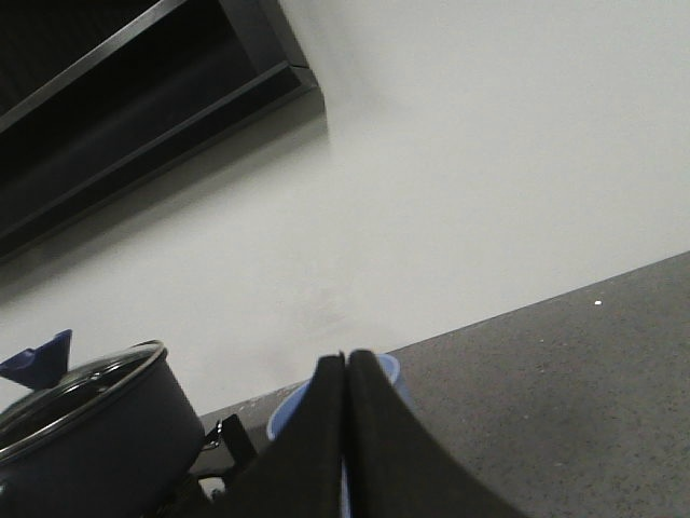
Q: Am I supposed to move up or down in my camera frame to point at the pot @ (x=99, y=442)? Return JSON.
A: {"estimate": "down"}
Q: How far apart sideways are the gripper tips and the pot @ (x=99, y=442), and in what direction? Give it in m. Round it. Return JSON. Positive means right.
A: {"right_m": -0.17}
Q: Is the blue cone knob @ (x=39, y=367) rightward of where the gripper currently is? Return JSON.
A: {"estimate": false}
